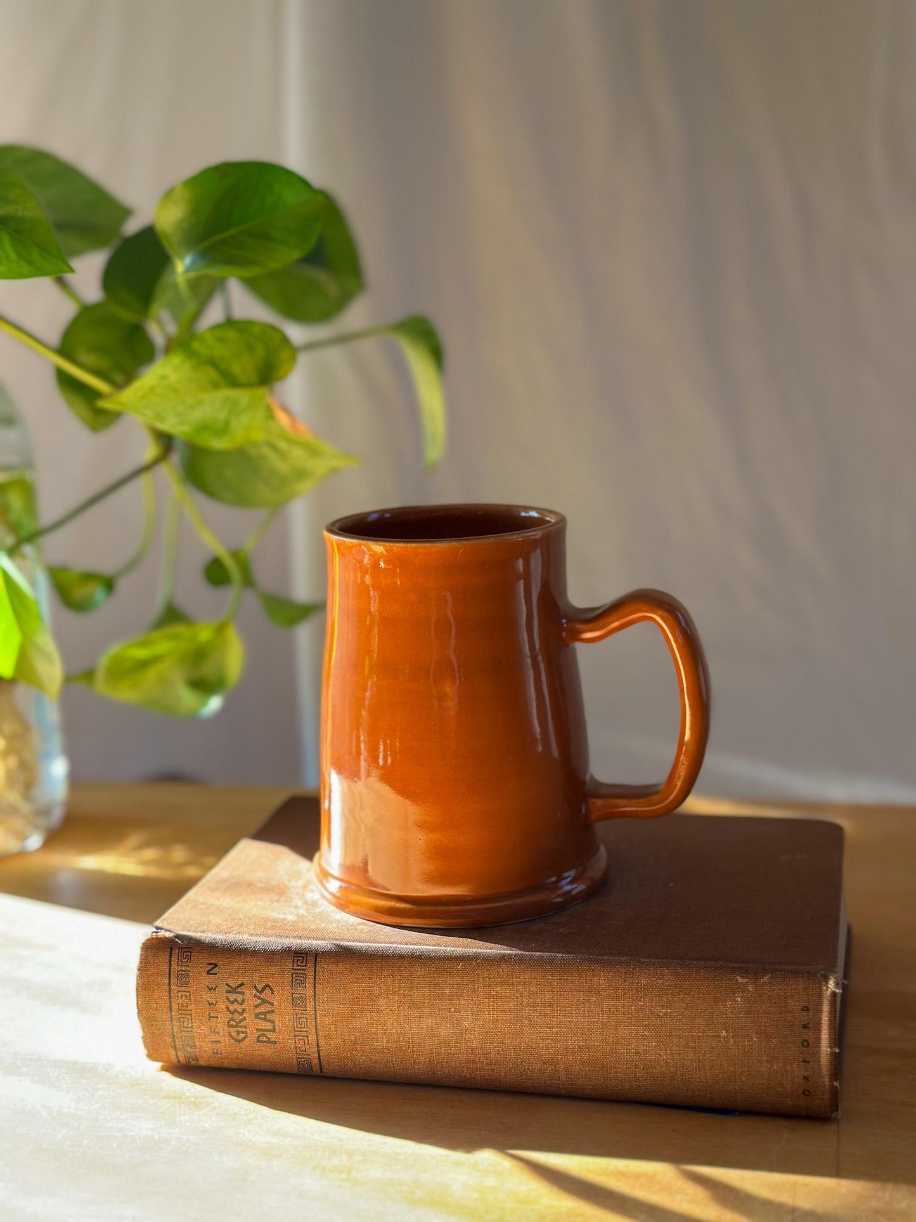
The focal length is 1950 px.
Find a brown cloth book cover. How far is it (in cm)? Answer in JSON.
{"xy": [528, 988], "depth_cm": 57.7}
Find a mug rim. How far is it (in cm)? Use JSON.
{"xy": [457, 508], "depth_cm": 65.4}
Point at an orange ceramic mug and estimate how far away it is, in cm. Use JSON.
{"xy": [473, 718], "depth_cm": 59.4}
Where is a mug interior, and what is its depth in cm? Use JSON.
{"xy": [445, 522], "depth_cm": 65.4}
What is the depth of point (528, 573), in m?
0.599
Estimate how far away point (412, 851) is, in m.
0.599
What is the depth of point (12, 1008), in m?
0.652
